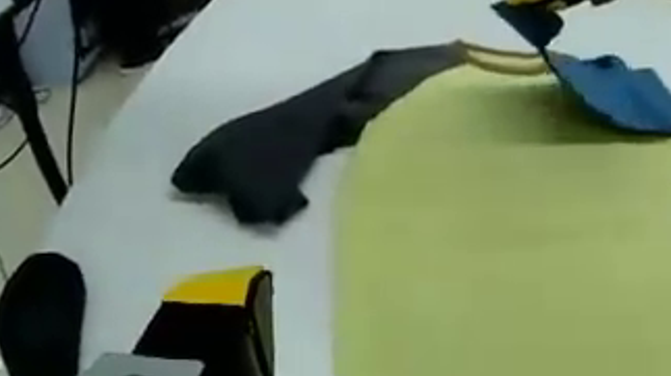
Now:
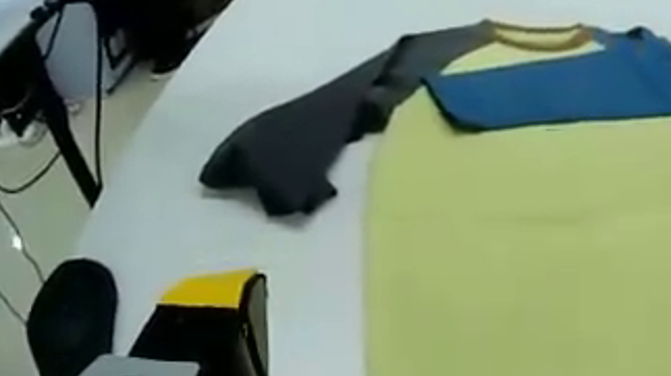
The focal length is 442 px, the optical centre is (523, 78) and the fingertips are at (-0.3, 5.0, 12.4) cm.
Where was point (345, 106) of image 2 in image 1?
[319, 118]
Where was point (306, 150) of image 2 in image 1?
[279, 159]
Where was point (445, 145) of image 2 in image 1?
[417, 160]
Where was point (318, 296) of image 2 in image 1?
[288, 303]
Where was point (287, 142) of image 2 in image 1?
[261, 150]
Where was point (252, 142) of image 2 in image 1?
[226, 147]
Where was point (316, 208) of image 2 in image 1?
[287, 218]
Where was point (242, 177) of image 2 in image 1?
[214, 182]
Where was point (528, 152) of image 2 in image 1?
[498, 171]
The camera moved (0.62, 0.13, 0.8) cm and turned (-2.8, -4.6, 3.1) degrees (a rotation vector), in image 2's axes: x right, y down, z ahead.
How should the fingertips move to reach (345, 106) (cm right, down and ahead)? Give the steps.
In image 1: (319, 118)
Lens distortion: too large to triangulate
Estimated depth ≈ 34.1 cm
Right of the camera ≈ -14.5 cm
Down from the camera ≈ 2.4 cm
Offset = (right, down, depth) - fingertips = (-14.5, 2.4, 34.1) - (-0.3, 5.0, 12.4) = (-14.2, -2.6, 21.7) cm
Is that point where the fingertips would close? no
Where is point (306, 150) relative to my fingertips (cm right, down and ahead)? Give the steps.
In image 1: (279, 159)
Lens distortion: too large to triangulate
Estimated depth ≈ 28.8 cm
Right of the camera ≈ -15.6 cm
Down from the camera ≈ 5.2 cm
Offset = (right, down, depth) - fingertips = (-15.6, 5.2, 28.8) - (-0.3, 5.0, 12.4) = (-15.3, 0.2, 16.4) cm
Is that point where the fingertips would close? no
